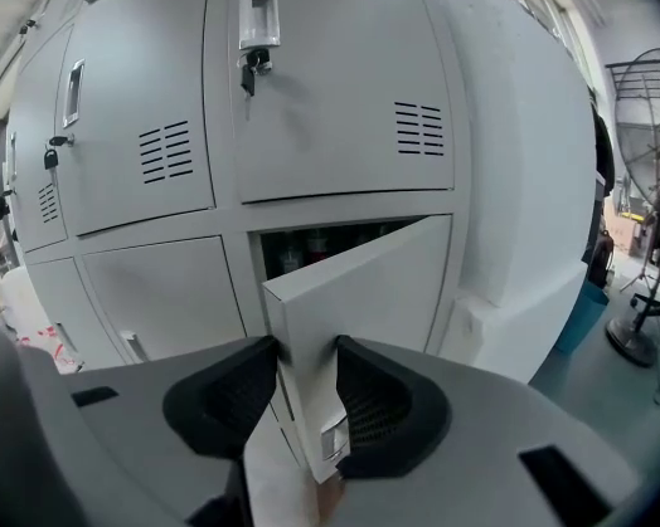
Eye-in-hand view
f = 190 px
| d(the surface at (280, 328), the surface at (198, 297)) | 18.7 centimeters |
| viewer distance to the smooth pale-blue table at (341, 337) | Not in frame |
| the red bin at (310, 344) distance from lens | Not in view |
